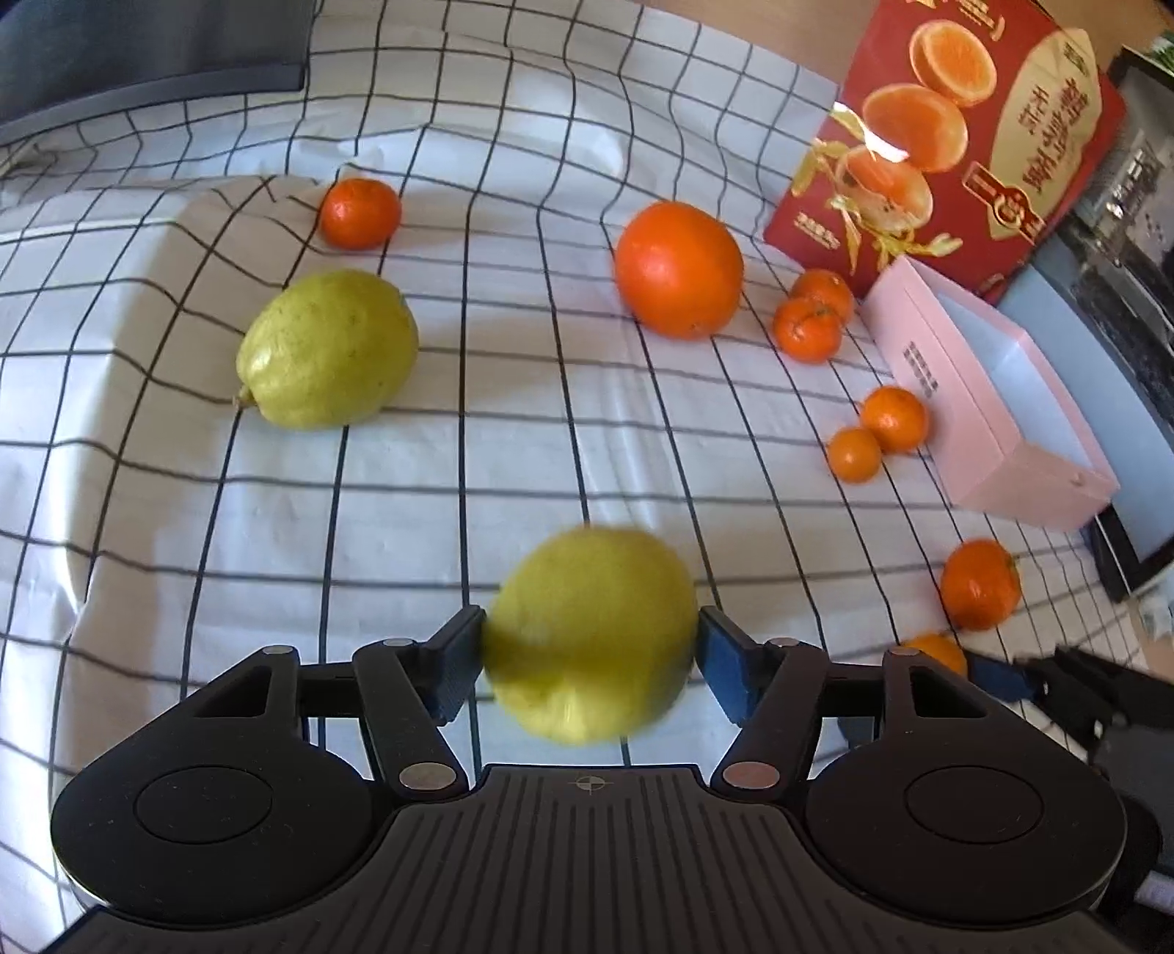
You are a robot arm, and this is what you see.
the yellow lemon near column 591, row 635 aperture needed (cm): 5.1
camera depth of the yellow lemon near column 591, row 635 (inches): 4.7
